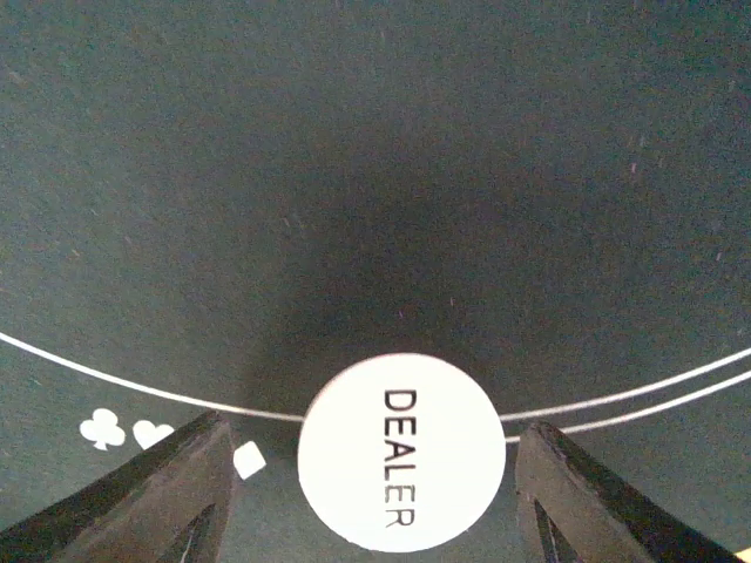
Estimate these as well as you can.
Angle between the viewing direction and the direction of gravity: 10 deg
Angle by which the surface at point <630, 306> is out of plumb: 90 deg
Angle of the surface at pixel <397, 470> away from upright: 88 deg
